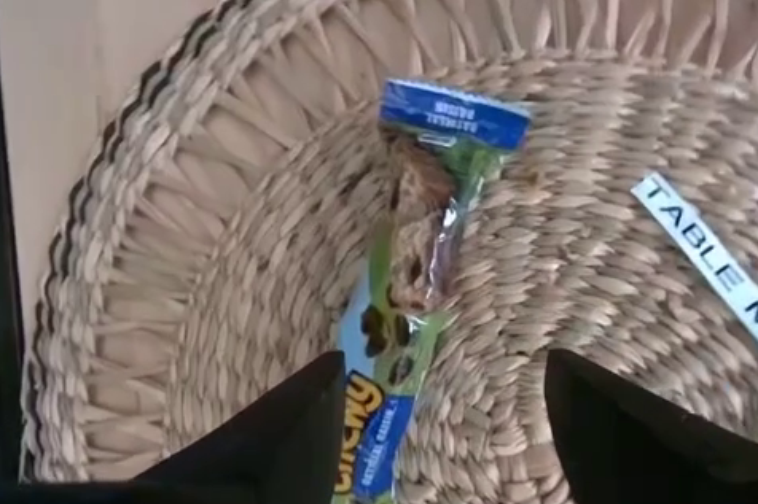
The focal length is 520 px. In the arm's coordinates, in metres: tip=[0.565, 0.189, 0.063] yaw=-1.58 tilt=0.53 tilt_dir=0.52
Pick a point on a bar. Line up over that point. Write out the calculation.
Bar: at (413, 296)
Going straight down, the gripper lands at: (483, 357)
Error right in the image ≈ -0.016 m
Error up in the image ≈ 0.018 m
Image right, in the arm's axes = (cos(yaw), sin(yaw)) = (cos(-1.58), sin(-1.58)) = (-0.009, -1.000)
Image up, in the arm's axes = (-sin(yaw), cos(yaw)) = (1.000, -0.009)
Move = error right · image right + error up · image up = -0.016 · (-0.009, -1.000) + 0.018 · (1.000, -0.009) = (0.018, 0.016) m
Goal = tip + move = (0.565, 0.189) + (0.018, 0.016) = (0.583, 0.205) m
Distance to move = √(0.018² + 0.016²) = 0.024 m
Lined up before moving (within 0.02 m)? 0.024 ≥ 0.02, so no
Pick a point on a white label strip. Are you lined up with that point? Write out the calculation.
White label strip: at (733, 288)
Going straight down, the gripper lands at: (483, 357)
Error right in the image ≈ 0.070 m
Error up in the image ≈ 0.021 m
Image right, in the arm's axes = (cos(yaw), sin(yaw)) = (cos(-1.58), sin(-1.58)) = (-0.009, -1.000)
Image up, in the arm's axes = (-sin(yaw), cos(yaw)) = (1.000, -0.009)
Move = error right · image right + error up · image up = 0.070 · (-0.009, -1.000) + 0.021 · (1.000, -0.009) = (0.020, -0.070) m
Goal = tip + move = (0.565, 0.189) + (0.020, -0.070) = (0.585, 0.119) m
Distance to move = √(0.020² + (-0.070)²) = 0.073 m
Lined up (within 0.02 m)? 0.073 ≥ 0.02, so no
